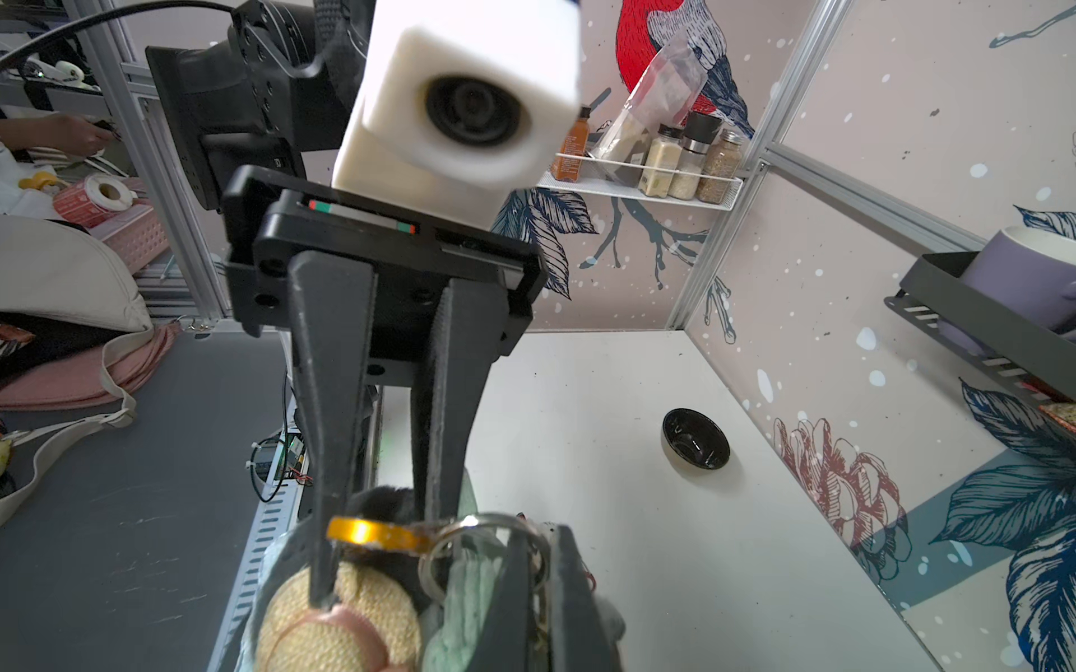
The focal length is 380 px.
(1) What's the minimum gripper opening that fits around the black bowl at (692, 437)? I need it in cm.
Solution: 8.0 cm.
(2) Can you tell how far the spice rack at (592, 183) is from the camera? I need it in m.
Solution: 0.648 m.
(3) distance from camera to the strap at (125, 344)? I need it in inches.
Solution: 22.5 in.
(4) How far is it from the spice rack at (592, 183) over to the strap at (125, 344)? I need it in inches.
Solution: 30.2 in.
